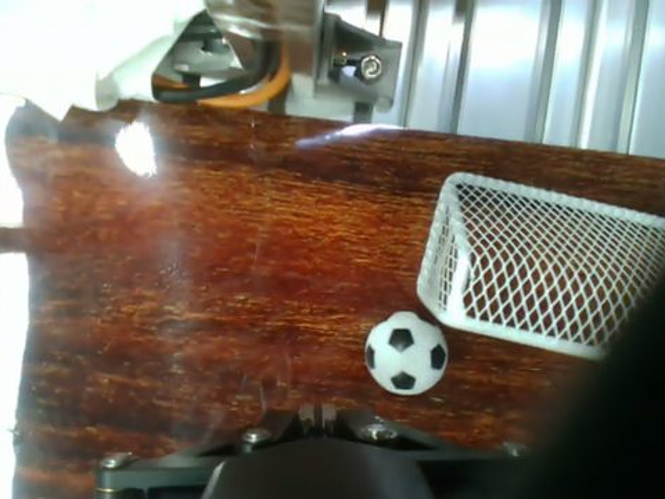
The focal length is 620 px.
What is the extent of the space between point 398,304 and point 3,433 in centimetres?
19.3

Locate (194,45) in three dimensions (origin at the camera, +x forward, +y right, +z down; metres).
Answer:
(0.276, -0.061, -0.090)

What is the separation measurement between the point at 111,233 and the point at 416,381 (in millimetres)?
152

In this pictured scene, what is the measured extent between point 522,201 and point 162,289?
0.170 meters

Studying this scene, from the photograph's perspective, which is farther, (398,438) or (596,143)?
(596,143)

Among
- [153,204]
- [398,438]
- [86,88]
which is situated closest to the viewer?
[398,438]

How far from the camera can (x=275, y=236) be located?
28.7 centimetres

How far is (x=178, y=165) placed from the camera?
0.932ft

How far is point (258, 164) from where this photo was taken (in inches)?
11.21

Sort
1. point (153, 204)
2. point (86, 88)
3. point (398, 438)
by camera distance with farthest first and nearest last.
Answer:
point (153, 204) > point (86, 88) > point (398, 438)

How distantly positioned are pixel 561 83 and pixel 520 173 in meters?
0.045

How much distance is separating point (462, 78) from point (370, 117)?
0.150 ft

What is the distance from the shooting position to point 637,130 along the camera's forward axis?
0.291 meters

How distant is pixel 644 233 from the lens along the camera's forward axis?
28.9 centimetres

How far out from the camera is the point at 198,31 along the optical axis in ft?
0.891

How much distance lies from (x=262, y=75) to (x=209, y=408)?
0.155m

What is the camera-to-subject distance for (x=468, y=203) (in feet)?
0.933

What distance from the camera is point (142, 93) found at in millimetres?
272

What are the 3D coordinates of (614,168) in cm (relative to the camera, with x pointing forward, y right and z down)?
(29.0, 13.0, -3.7)

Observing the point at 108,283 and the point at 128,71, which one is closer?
the point at 128,71

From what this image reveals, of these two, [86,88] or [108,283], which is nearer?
[86,88]

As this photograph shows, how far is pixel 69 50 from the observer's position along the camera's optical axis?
253 mm

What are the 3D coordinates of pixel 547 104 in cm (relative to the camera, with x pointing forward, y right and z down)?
(28.9, 9.9, -6.7)
